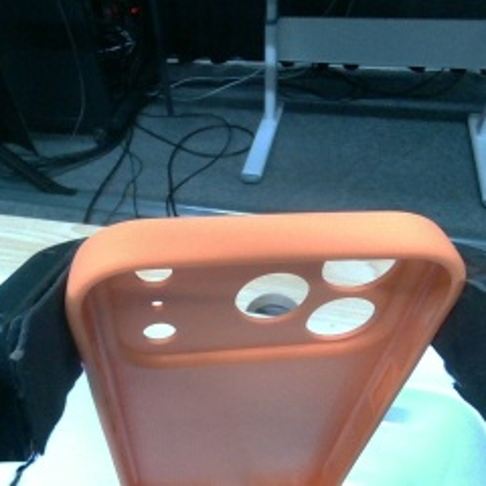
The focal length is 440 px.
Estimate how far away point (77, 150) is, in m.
1.69
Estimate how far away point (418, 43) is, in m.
1.40
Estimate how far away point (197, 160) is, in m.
1.59
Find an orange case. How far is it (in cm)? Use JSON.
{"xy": [246, 399], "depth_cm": 10.4}
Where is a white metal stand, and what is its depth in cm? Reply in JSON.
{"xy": [430, 43], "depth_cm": 139.3}
